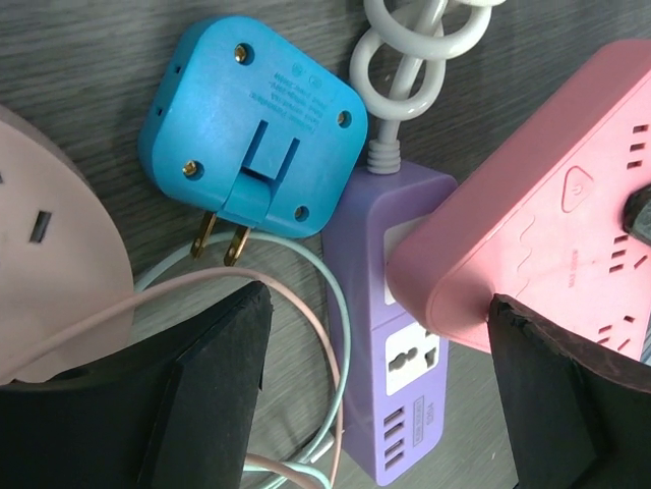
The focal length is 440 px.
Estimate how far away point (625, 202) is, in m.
0.16
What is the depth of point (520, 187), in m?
0.14
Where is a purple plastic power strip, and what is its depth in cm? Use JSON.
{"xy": [396, 337], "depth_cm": 18.8}
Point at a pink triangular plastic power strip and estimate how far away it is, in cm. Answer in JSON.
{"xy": [559, 224], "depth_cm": 15.0}
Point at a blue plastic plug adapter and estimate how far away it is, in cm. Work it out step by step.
Position in the image: (253, 128)
Opposite edges: (160, 85), (351, 171)
Span in the image = sqrt((351 - 160)^2 + (171 - 85)^2) = 209 px
Actual span ≈ 6.4 cm
Depth = focal length * actual span / span in the image = 440 * 6.4 / 209 = 13.5 cm
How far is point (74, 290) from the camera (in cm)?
10.3
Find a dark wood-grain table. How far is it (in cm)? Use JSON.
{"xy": [69, 51], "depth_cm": 10.9}
